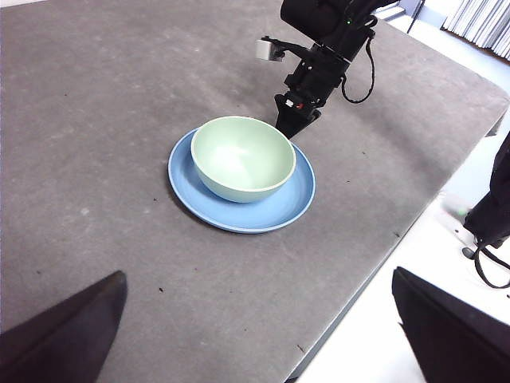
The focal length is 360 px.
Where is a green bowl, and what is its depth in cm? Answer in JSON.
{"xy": [243, 157], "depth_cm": 52.1}
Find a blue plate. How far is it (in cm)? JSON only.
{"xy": [268, 215], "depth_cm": 47.0}
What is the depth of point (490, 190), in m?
0.500
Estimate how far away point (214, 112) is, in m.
0.600
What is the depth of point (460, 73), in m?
0.878
